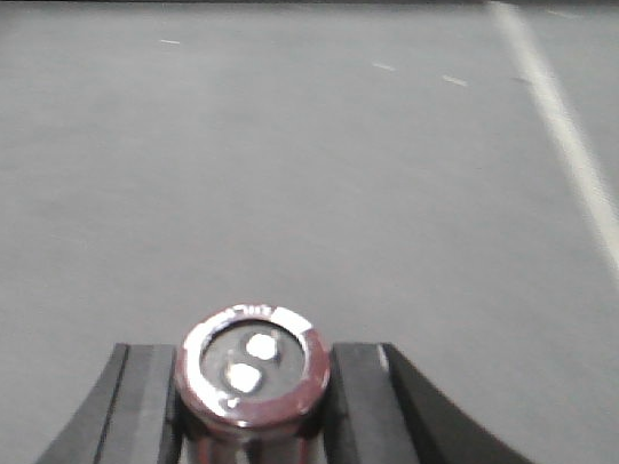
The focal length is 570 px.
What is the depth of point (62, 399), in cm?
46.2
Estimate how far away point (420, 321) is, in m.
0.511
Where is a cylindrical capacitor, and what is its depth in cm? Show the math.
Pixel: (251, 375)
Edge pixels: (188, 414), (314, 414)
Size in pixels = 314 − 188 = 126 px
True size ≈ 2.1 cm
Distance from the camera = focal length × true size / size in pixels = 570 × 2.1 / 126 = 9.5 cm
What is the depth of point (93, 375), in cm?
47.7
